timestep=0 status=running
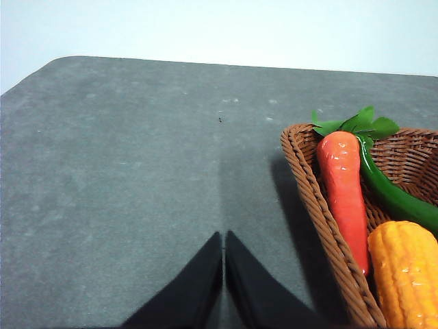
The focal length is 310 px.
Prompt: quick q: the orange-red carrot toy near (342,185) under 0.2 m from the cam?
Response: no

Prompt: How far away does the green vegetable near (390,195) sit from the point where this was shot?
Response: ~0.295 m

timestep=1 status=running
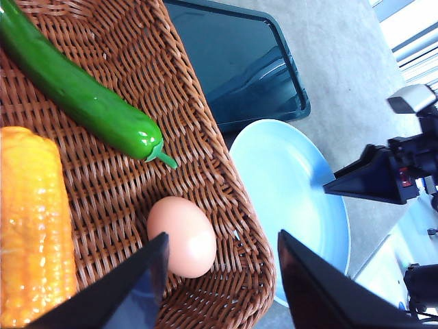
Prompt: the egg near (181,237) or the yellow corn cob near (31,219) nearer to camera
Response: the yellow corn cob

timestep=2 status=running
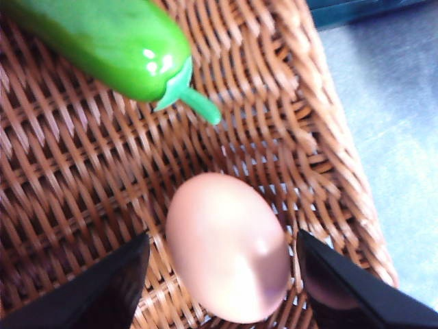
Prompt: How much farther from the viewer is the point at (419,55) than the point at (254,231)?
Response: ~0.121 m

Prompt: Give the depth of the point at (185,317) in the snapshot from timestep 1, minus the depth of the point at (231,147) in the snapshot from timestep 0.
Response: -0.206 m

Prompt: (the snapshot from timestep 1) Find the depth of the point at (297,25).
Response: ~0.544 m

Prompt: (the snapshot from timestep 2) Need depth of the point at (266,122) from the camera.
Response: ~0.117 m

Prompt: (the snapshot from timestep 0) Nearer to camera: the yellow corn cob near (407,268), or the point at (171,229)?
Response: the yellow corn cob near (407,268)

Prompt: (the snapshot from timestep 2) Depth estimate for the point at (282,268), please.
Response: ~0.113 m

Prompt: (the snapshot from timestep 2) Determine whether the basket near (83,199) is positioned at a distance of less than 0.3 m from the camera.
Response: yes

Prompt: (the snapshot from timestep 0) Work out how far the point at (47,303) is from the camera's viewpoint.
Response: ~0.218 m

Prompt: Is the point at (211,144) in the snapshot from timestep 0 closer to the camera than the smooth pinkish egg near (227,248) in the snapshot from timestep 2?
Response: no

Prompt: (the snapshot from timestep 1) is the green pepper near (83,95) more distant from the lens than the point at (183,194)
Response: no

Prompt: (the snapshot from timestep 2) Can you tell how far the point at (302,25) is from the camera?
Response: ~0.103 m

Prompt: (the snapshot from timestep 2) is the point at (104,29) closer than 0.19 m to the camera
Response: yes

